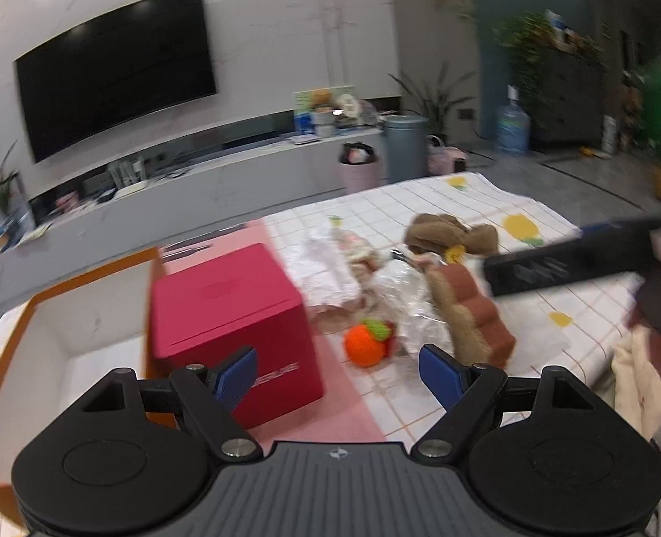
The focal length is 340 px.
Operator: Point to an orange knit ball, then give the depth in metres.
Robot: (366, 346), 0.32 meters
Operator: Distance between point (202, 466) and the red box at (233, 326) please
Robot: 0.18 meters
